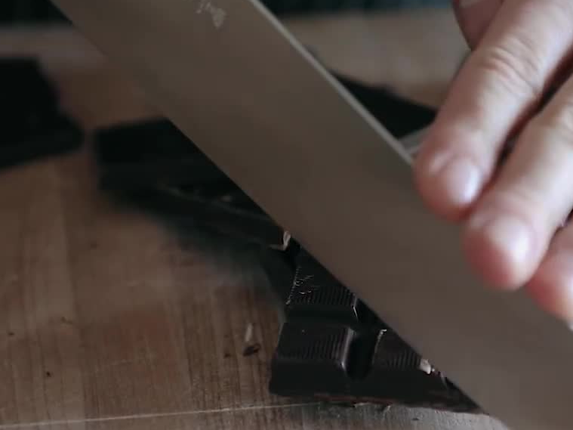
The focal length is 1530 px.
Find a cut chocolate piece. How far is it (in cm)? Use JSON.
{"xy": [217, 212], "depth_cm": 45.8}
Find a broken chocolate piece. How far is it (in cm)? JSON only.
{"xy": [349, 349], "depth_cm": 41.0}
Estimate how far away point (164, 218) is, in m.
0.480
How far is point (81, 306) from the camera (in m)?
0.446
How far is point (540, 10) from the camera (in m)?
0.402
